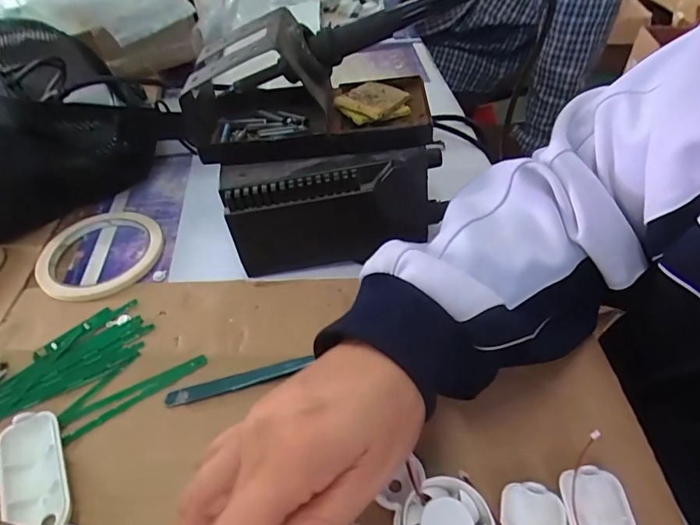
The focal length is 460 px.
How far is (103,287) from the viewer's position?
34.2 centimetres

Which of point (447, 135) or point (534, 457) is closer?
point (534, 457)

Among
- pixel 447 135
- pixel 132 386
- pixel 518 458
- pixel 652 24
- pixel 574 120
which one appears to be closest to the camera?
pixel 518 458

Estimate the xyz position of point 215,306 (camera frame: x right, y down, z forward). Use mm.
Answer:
(-96, 32, 332)

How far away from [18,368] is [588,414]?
1.178 ft

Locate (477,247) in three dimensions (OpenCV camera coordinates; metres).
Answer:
(0.075, -0.009, 0.272)

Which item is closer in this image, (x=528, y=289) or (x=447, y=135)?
(x=528, y=289)

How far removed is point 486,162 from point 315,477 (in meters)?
0.36

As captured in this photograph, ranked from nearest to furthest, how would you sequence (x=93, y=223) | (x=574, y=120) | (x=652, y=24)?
(x=574, y=120) < (x=93, y=223) < (x=652, y=24)

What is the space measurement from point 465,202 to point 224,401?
0.20 meters

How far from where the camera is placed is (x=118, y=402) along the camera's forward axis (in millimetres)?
283

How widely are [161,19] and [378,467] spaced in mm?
516

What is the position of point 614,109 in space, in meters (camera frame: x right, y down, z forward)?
(0.163, -0.094, 0.285)

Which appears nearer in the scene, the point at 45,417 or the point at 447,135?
the point at 45,417

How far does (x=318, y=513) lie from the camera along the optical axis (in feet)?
0.60

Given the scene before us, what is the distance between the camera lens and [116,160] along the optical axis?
416mm

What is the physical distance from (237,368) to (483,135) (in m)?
0.37

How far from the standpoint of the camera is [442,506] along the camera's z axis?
0.22 meters

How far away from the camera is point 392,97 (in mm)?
320

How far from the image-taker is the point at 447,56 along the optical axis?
904mm

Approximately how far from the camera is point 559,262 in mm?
279

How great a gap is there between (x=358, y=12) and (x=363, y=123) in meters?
0.52

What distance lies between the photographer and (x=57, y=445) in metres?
0.25
